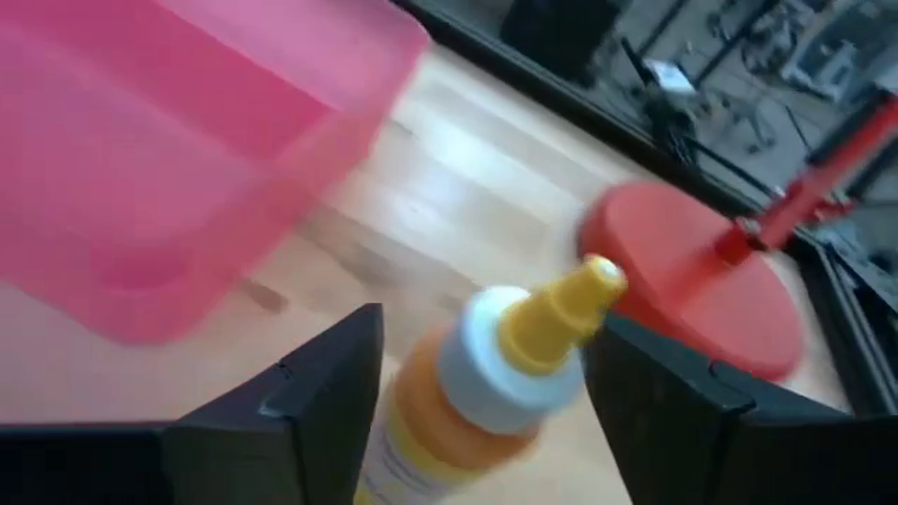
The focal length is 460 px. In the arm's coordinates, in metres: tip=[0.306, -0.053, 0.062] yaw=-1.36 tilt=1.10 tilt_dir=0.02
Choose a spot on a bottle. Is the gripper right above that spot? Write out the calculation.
Bottle: at (477, 379)
Going straight down, the gripper lands at: (491, 331)
Gap right in the picture: about -0.009 m
Gap up in the picture: about -0.019 m
Picture right, in the arm's axes = (cos(yaw), sin(yaw)) = (cos(-1.36), sin(-1.36)) = (0.209, -0.978)
Picture up, in the arm's axes = (-sin(yaw), cos(yaw)) = (0.978, 0.209)
Move = gap right * picture right + gap up * picture up = -0.009 * (0.209, -0.978) + (-0.019) * (0.978, 0.209) = (-0.020, 0.005) m
Goal = tip + move = (0.306, -0.053) + (-0.020, 0.005) = (0.286, -0.048) m
Length of the move = sqrt((-0.020)^2 + 0.005^2) = 0.021 m
Lined up (within 0.02 m)? 0.021 >= 0.02, so no
